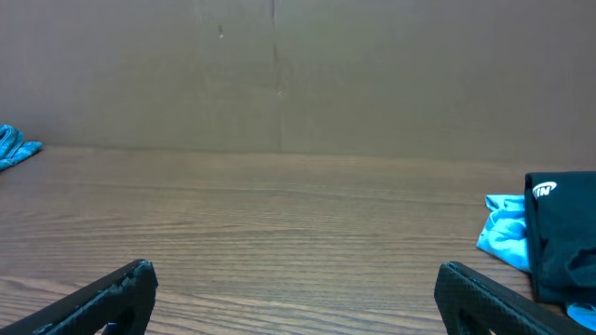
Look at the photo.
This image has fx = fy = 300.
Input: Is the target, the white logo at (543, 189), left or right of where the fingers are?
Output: Right
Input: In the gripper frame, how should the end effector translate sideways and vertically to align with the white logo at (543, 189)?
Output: 29.0 centimeters right / 9.9 centimeters down
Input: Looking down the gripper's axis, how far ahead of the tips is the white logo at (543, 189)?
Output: Around 23.9 centimeters
